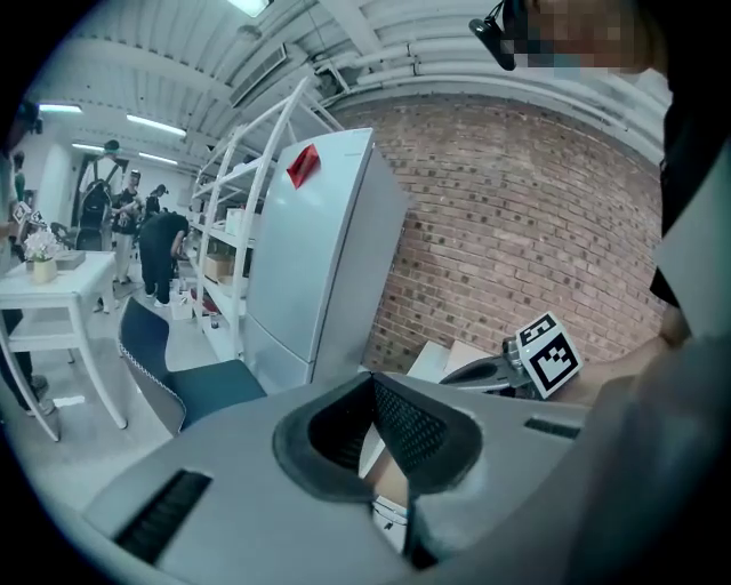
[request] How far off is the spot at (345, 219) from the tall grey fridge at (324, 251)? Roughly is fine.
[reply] 5 inches
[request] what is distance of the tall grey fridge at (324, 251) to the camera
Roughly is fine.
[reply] 21 inches
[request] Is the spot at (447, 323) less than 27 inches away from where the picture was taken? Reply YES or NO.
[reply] NO
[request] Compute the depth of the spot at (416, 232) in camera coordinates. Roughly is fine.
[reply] 38 inches
